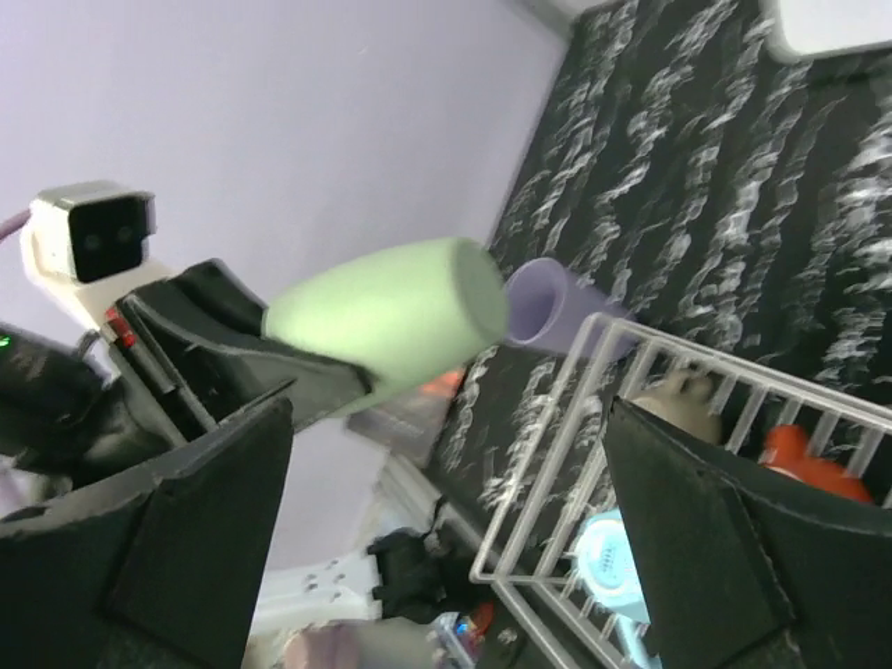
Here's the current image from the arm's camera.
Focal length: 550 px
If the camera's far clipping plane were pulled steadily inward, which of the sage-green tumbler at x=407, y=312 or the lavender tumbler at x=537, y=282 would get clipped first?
The lavender tumbler.

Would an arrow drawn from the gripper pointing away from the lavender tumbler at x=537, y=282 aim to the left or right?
Left.

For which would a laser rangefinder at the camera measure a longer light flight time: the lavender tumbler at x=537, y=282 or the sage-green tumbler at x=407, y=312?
The lavender tumbler.

